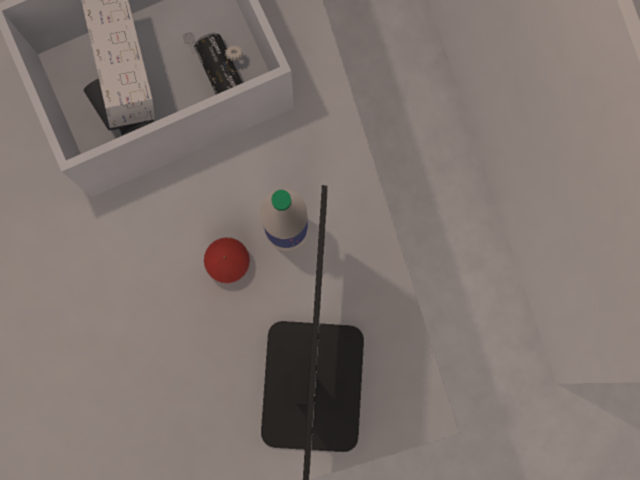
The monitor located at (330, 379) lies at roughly 1.76 metres from the camera.
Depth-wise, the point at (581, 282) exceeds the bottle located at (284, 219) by 0.41 metres.
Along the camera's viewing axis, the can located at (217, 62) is 1.80 metres out.
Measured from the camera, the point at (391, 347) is 1.78 metres away.
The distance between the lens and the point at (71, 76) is 1.85 metres.
